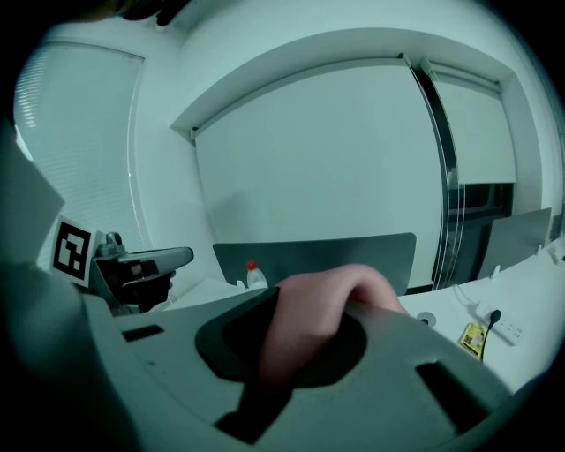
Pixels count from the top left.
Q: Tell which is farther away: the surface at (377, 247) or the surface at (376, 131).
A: the surface at (376, 131)
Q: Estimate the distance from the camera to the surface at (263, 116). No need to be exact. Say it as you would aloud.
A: fifty-four centimetres
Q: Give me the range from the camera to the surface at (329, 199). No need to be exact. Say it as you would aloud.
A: fifty-four centimetres
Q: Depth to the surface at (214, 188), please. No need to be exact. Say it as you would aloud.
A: seventy-five centimetres
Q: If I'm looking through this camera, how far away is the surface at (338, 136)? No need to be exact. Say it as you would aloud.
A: forty-six centimetres
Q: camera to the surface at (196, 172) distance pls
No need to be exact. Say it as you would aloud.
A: seventy-eight centimetres
